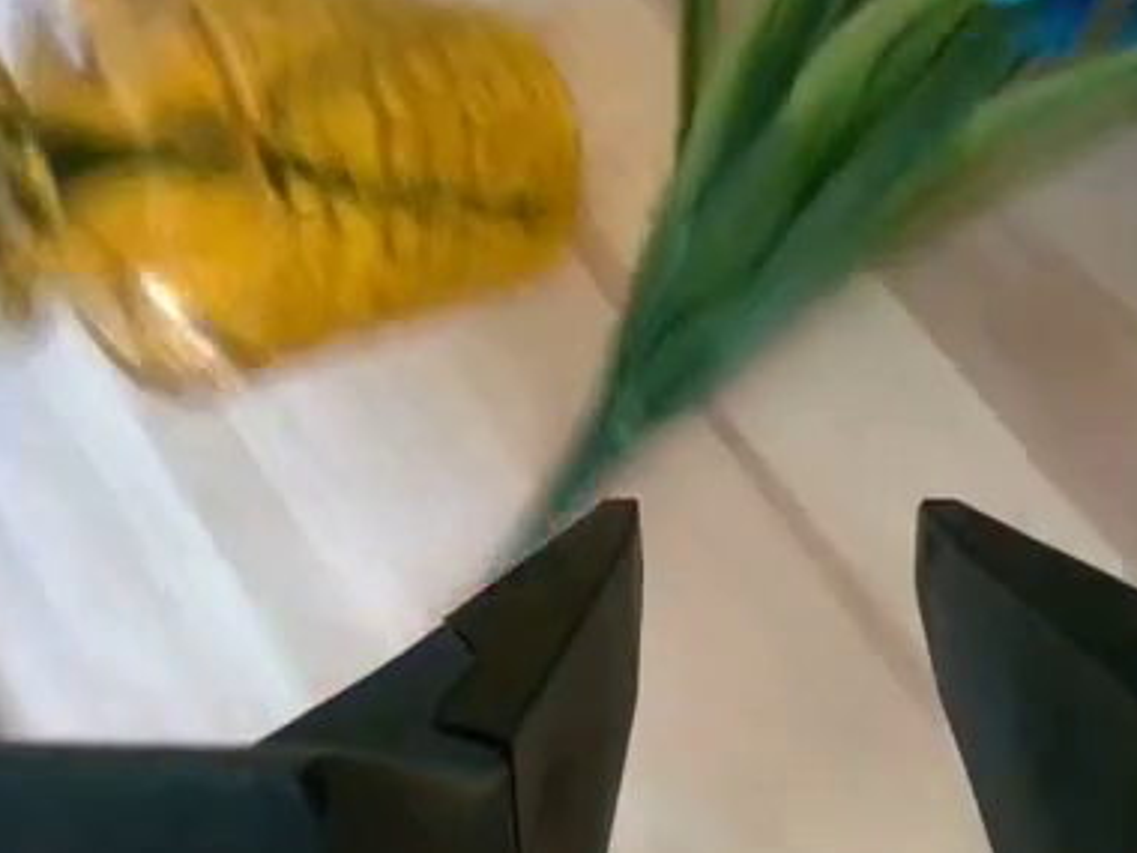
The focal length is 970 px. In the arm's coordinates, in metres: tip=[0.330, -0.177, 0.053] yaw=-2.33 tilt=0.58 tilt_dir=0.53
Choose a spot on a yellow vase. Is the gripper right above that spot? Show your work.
Yellow vase: pixel (342, 196)
Spot straight below the gripper: (966, 438)
Offset right in the picture ~ -0.077 m
Offset up in the picture ~ 0.041 m
Picture right, in the arm's axes = (cos(yaw), sin(yaw)) = (cos(-2.33), sin(-2.33)) = (-0.688, -0.725)
Picture up, in the arm's axes = (-sin(yaw), cos(yaw)) = (0.725, -0.688)
Move = offset right * picture right + offset up * picture up = -0.077 * (-0.688, -0.725) + 0.041 * (0.725, -0.688) = (0.083, 0.028) m
Target = tip + move = (0.330, -0.177) + (0.083, 0.028) = (0.413, -0.149) m
Distance to move = sqrt(0.083**2 + 0.028**2) = 0.088 m
Lined up (within 0.02 m)? 0.088 >= 0.02, so no
